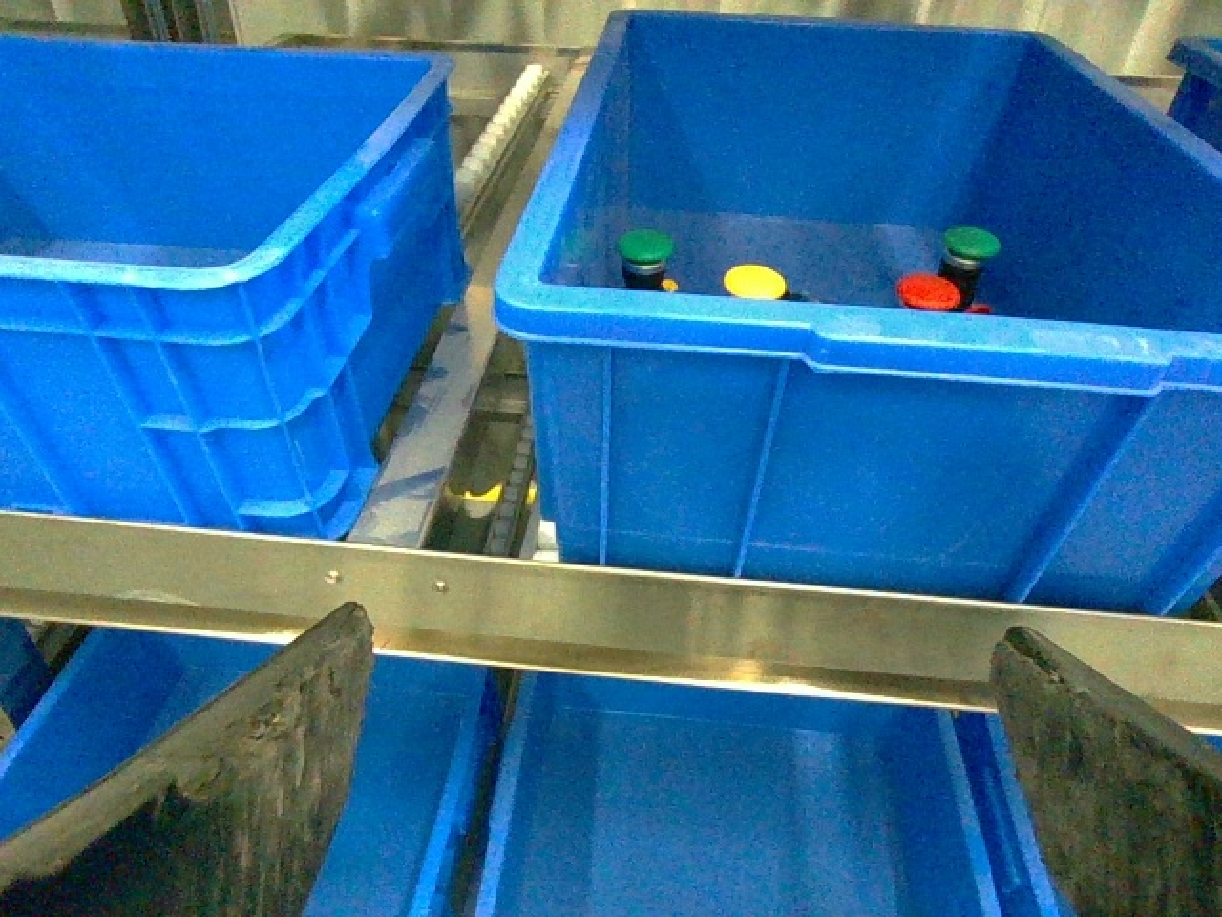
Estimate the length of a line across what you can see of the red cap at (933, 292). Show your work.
Actual size: about 4.3 cm
Edge pixels: (898, 292), (957, 292)
Size in pixels = 957 - 898 = 59 px
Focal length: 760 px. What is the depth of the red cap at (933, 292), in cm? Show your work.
Depth = focal length * actual size / size in pixels = 760 * 4.3 / 59 = 55.4 cm
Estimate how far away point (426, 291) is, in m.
0.527
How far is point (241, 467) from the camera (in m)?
0.370
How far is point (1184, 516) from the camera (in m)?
0.331
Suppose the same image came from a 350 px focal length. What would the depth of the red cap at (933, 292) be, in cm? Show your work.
Depth = focal length * actual size / size in pixels = 350 * 4.3 / 59 = 25.5 cm
